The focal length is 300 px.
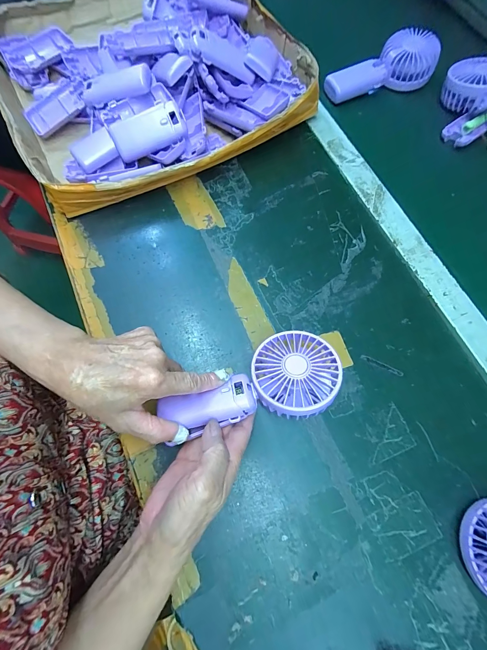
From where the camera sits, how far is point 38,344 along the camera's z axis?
0.24 metres

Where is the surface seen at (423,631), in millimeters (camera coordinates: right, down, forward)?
(162, 276, 268)

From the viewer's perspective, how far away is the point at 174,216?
409 mm

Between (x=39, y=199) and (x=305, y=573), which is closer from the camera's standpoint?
(x=305, y=573)

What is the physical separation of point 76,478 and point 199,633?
17.4cm

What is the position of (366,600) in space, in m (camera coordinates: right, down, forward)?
(0.113, 0.253, 0.273)

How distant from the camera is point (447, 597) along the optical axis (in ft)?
0.91

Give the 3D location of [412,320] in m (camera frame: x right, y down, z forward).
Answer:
(0.208, -0.005, 0.364)

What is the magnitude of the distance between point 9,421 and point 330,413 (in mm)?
290

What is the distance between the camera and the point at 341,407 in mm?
329

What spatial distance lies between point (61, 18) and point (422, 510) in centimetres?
87.4

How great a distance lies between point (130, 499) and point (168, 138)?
0.45 metres

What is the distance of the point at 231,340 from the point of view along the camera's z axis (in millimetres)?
350

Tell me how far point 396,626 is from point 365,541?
0.07m

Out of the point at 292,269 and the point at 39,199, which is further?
the point at 39,199

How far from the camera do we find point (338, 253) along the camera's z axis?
1.288ft

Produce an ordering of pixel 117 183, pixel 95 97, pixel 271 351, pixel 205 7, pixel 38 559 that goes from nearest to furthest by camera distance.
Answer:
pixel 38 559 < pixel 271 351 < pixel 117 183 < pixel 95 97 < pixel 205 7

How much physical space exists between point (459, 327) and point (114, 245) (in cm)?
44.4

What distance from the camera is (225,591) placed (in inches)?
10.69

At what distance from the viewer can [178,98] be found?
1.418ft

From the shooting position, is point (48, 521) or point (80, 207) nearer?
point (48, 521)

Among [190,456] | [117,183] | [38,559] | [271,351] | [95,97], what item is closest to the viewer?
[38,559]

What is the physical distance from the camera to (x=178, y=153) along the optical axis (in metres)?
0.40
